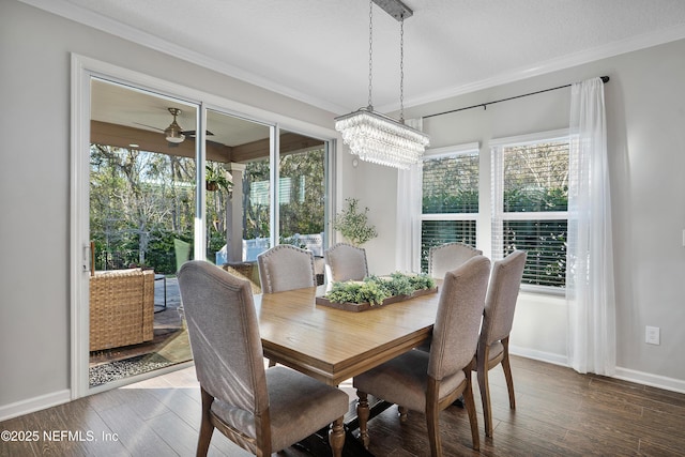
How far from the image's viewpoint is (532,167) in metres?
3.59

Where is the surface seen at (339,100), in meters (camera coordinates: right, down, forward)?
(-0.03, -1.53, 4.46)

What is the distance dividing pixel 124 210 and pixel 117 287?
62cm

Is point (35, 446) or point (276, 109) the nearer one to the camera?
point (35, 446)

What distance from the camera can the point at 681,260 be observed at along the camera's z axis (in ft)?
9.29

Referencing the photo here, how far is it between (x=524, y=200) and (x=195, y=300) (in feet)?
10.7

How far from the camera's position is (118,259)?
9.74ft

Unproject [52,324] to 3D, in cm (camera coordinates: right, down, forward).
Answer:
(-198, 66, 256)

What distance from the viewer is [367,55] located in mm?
3277

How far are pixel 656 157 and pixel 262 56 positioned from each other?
3.33m

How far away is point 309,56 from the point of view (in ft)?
10.8

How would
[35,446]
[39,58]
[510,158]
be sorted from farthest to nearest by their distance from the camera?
[510,158], [39,58], [35,446]

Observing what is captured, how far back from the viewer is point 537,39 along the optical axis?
2.99 m

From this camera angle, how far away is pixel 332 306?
2.18 metres

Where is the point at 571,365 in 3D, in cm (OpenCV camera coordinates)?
(198, 119, 324)

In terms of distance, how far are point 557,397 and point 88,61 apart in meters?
4.12

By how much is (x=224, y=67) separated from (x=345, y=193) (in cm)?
209

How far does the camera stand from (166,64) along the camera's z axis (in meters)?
3.11

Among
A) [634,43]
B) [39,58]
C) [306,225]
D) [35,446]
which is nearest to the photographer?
[35,446]

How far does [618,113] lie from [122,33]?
13.1ft

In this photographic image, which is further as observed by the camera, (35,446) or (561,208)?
(561,208)

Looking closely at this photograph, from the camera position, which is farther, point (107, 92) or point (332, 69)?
point (332, 69)

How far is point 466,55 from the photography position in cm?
326
